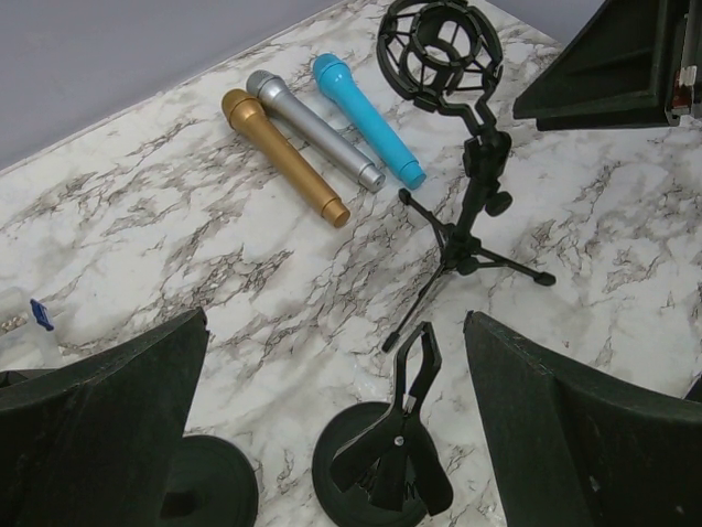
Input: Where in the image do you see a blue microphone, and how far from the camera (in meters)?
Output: (367, 120), 0.54 m
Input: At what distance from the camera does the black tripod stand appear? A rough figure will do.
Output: 0.32 m
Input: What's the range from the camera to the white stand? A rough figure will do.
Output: Can't see any white stand
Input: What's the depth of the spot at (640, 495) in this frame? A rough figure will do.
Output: 0.06 m
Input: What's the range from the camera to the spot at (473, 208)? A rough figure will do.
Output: 0.36 m
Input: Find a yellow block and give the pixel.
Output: No yellow block in view
